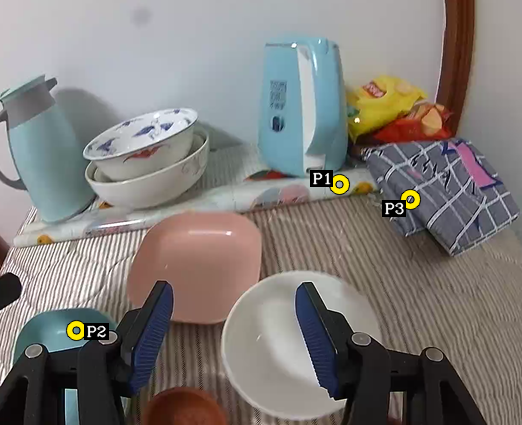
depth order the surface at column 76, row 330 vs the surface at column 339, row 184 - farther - the surface at column 339, row 184
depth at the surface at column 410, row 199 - 29.1cm
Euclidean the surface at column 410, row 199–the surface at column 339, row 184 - 10.1cm
